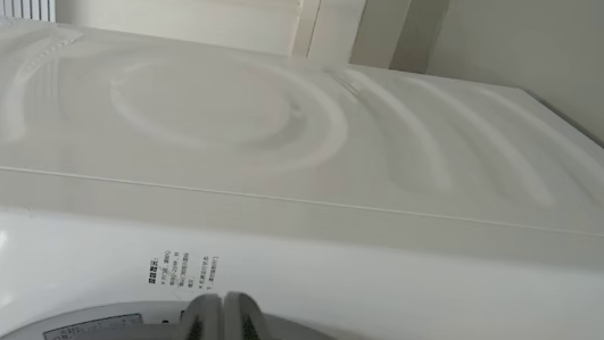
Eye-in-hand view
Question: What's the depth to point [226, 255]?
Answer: 346 mm

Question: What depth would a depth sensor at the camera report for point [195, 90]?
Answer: 536 mm

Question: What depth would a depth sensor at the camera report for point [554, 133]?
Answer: 623 mm

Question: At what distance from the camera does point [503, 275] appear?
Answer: 388 mm

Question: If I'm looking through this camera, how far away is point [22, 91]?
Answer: 452 mm

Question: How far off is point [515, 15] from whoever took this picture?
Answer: 849 mm

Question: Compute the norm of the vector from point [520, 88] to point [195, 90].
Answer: 477 mm

